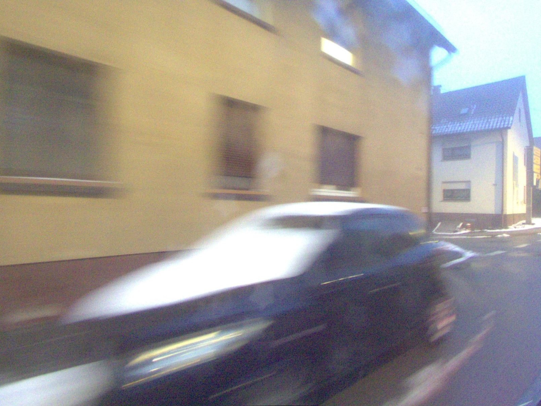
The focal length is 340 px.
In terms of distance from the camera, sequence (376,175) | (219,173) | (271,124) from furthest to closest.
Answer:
(376,175) > (271,124) > (219,173)

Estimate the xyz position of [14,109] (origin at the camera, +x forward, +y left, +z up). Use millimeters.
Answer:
(3934, 2895, 1021)

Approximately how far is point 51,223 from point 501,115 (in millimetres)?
24474

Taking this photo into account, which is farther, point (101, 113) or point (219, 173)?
point (219, 173)

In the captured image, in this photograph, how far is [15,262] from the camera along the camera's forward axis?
12.2ft

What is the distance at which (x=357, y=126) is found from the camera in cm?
797

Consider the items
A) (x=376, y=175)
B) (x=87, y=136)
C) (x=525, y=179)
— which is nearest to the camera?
(x=87, y=136)

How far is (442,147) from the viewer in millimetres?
22751

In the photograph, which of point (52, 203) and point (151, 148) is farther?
point (151, 148)

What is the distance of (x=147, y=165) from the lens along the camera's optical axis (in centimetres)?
472

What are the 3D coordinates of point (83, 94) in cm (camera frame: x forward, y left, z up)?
(437, 238, 132)

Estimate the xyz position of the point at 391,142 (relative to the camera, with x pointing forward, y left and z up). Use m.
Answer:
(9.03, -3.32, 1.60)

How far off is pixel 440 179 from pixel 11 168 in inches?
948

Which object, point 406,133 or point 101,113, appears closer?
point 101,113

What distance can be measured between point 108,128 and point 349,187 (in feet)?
18.0

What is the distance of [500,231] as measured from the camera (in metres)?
18.1

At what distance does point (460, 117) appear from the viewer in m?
22.9

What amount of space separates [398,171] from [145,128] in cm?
705

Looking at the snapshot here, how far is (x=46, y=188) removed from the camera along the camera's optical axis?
13.0 ft

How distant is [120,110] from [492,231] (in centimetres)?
2046

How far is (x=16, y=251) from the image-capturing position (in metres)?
3.78

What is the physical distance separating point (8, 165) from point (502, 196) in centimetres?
2382

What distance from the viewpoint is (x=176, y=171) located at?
4.97 metres
